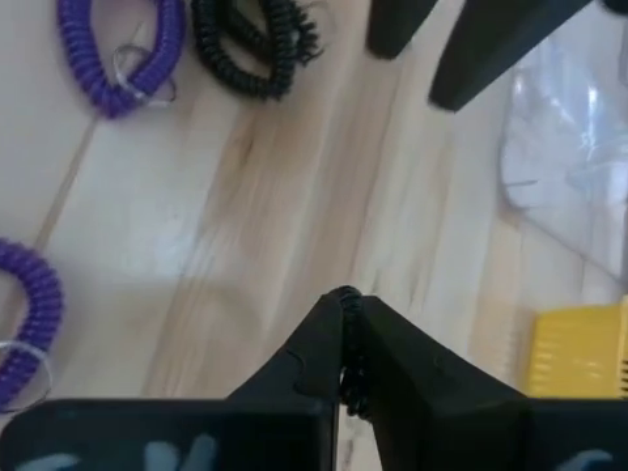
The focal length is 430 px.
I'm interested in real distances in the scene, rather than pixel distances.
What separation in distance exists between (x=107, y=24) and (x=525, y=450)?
167 mm

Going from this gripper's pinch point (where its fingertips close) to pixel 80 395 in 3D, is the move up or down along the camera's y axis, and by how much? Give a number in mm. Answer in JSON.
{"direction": "down", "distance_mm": 33}

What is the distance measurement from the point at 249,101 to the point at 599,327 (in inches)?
9.23

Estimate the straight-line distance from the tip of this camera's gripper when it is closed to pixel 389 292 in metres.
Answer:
0.110

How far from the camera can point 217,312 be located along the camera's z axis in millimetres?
163

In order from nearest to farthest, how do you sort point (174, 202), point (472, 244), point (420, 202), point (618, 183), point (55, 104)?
1. point (55, 104)
2. point (174, 202)
3. point (420, 202)
4. point (472, 244)
5. point (618, 183)

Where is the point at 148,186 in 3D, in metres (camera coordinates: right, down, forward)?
(-0.059, -0.017, 0.151)

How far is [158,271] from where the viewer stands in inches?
5.97

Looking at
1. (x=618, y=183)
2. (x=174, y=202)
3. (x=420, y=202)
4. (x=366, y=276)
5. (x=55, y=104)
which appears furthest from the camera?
(x=618, y=183)

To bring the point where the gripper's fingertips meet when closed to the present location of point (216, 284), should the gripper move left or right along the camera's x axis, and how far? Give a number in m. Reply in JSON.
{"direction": "left", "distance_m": 0.047}

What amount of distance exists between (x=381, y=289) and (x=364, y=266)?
1.6cm

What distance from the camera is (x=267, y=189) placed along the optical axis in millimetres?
178

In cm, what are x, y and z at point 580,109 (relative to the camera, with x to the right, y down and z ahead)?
(21.4, -10.2, 34.2)

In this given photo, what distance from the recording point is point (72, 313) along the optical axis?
0.136 meters

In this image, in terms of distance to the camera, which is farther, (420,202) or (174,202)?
(420,202)

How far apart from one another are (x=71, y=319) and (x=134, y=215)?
40 millimetres

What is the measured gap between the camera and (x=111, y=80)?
0.144 meters

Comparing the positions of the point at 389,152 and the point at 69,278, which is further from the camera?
the point at 389,152

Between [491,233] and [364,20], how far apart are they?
5.77 inches

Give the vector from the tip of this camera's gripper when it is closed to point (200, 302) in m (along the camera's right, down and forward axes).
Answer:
(-0.052, 0.007, 0.051)

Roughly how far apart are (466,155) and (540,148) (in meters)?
0.086

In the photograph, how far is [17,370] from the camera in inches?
4.72

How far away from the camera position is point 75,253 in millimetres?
137

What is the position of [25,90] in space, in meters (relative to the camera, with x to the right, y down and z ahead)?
(-0.090, -0.045, 0.131)

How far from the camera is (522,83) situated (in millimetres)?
294

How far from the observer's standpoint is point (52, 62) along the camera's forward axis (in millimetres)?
136

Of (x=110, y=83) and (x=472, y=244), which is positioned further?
(x=472, y=244)
